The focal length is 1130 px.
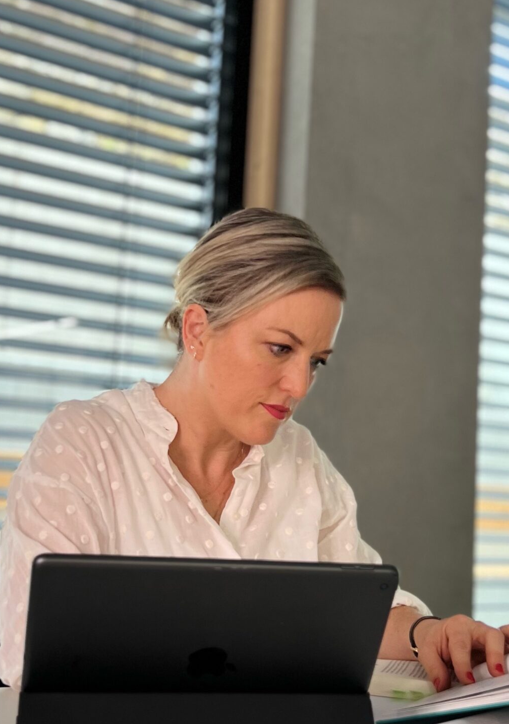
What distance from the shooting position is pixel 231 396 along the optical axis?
5.46 feet

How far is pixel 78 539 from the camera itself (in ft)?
4.58

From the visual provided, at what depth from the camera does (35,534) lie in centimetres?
134

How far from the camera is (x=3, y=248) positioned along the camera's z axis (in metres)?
2.49

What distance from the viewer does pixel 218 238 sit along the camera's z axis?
1.75m

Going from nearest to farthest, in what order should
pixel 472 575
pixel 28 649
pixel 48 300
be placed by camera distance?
1. pixel 28 649
2. pixel 48 300
3. pixel 472 575

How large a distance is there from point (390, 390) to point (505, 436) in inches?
28.2

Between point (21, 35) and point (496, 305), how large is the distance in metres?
1.65

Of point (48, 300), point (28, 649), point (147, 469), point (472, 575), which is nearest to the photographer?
point (28, 649)

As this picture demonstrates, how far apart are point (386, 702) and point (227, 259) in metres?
0.75

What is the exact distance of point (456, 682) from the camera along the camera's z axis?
1251 millimetres

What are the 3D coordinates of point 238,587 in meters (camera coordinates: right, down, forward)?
(-0.01, 0.17, 0.84)

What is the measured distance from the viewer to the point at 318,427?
2.73m

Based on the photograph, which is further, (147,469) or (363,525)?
(363,525)

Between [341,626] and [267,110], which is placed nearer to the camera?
[341,626]

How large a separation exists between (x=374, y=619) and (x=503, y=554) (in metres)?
2.60

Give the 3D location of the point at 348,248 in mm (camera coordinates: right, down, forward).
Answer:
(235, -284, 2818)

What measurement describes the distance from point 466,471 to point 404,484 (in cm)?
23

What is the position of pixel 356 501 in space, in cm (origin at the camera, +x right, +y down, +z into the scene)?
(25, 34, 277)

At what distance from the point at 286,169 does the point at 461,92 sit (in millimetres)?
621

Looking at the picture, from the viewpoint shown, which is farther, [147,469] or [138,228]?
[138,228]

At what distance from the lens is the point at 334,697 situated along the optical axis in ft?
3.05

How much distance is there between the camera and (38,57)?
2561 mm
